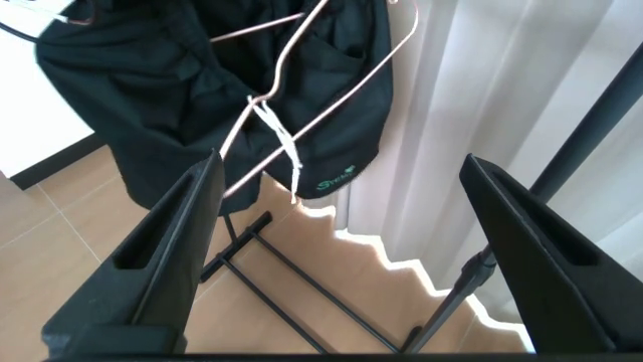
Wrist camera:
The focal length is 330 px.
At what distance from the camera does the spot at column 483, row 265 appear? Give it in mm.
About 420 mm
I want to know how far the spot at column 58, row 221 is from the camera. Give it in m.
About 1.52 m
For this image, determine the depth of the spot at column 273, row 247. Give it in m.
About 1.38 m
